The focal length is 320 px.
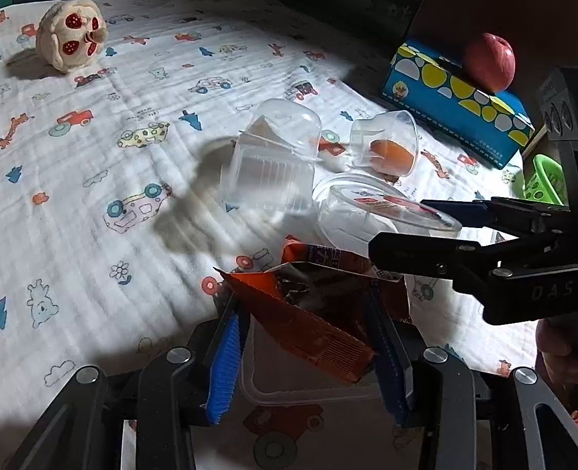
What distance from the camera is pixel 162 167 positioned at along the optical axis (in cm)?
22.0

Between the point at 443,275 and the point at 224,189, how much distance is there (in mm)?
157

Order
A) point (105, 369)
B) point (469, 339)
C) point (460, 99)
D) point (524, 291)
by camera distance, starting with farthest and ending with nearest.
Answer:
point (460, 99), point (469, 339), point (105, 369), point (524, 291)

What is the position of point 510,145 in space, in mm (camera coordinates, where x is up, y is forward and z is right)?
(121, 351, 310)

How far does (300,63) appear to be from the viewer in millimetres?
408

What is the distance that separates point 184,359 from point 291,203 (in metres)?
0.15

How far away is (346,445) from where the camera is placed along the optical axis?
0.14m

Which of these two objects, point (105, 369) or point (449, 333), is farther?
point (449, 333)

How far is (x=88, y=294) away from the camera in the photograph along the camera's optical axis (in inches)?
5.88

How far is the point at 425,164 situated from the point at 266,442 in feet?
1.03

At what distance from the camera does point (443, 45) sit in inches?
17.32

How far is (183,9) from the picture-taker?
0.45 m

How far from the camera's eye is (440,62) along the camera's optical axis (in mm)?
361

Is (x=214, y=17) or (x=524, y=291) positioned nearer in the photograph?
(x=524, y=291)

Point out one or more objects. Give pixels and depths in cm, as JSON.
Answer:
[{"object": "printed cloth", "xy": [63, 176], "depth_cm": 18.7}]

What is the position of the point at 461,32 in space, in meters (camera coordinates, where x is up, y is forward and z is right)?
(0.350, 0.407, 0.298)

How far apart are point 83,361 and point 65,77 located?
0.30 meters

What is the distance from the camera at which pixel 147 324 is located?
15.2 centimetres
